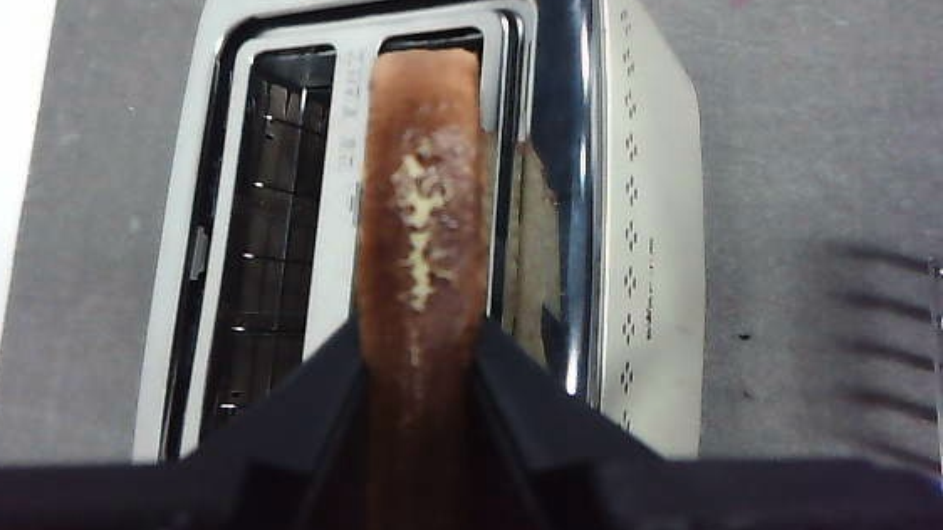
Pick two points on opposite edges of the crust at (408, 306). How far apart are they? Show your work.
Real span ≈ 1.8 cm
Opposite edges: (354, 306), (484, 306)
Span in the image = 484 - 354 = 130 px
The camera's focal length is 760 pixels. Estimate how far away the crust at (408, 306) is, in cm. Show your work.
Depth = focal length · real span / span in the image = 760 · 1.8 / 130 = 10.5 cm
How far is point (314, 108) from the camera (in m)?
0.294
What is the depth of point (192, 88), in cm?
28.8
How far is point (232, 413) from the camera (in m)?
0.261
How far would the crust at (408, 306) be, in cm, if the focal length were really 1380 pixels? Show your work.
Depth = focal length · real span / span in the image = 1380 · 1.8 / 130 = 19.1 cm
